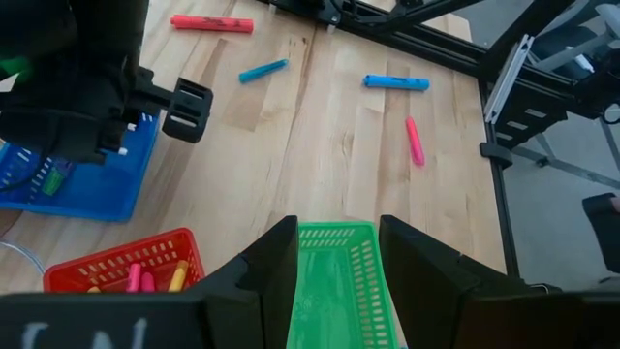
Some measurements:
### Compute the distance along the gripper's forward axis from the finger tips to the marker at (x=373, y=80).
Along the tool axis, the marker at (x=373, y=80) sits beyond the tool tip by 439 mm.

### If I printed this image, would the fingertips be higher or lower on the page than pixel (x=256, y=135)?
In the image, the fingertips appear lower than pixel (x=256, y=135).

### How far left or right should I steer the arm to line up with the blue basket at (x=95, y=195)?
Centering the tool tip on the blue basket at (x=95, y=195) calls for a sideways translation of 242 mm left.

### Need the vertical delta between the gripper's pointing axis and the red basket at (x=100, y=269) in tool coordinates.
In the eye-in-hand camera, the up/down gap between the gripper's aim and the red basket at (x=100, y=269) is 116 mm down.

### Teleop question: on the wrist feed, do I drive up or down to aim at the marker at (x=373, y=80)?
To line up on the marker at (x=373, y=80), the camera view shows the gripper should go up.

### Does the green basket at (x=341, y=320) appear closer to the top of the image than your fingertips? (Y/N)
N.

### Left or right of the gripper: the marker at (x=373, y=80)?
With the gripper as reference, the marker at (x=373, y=80) sits to the right.

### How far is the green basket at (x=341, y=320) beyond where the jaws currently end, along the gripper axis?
The approach depth from the fingertips to the green basket at (x=341, y=320) is about 169 mm.

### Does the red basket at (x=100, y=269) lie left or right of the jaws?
To center on the red basket at (x=100, y=269), the arm must translate left.

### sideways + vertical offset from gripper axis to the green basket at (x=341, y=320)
The sideways and vertical offset from the gripper's axis to the green basket at (x=341, y=320) is 20 mm right and 206 mm down.

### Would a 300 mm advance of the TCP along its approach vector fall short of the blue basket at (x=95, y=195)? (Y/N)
N

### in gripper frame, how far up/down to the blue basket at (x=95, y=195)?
The TCP, moving up or down in the gripper frame to center on the blue basket at (x=95, y=195), needs to go 76 mm down.

